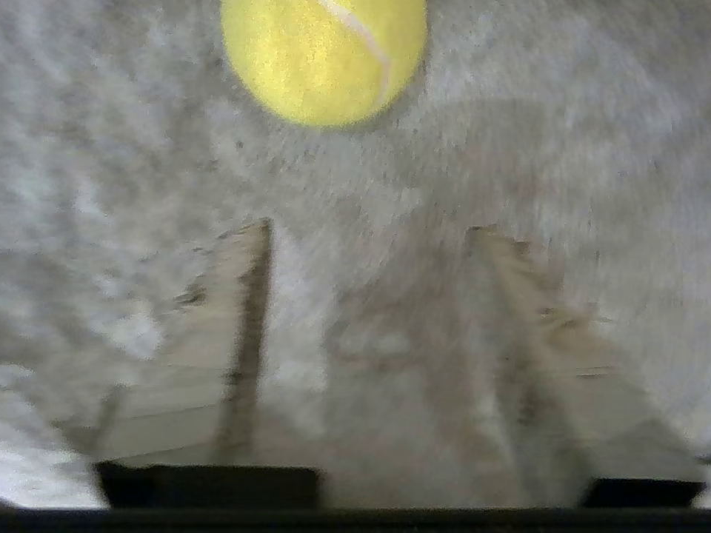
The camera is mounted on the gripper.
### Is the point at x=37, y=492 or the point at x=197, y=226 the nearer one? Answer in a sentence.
The point at x=197, y=226 is closer to the camera.

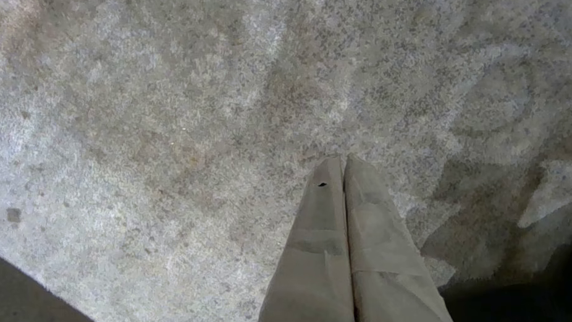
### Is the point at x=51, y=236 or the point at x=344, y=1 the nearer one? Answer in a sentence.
The point at x=344, y=1 is closer to the camera.

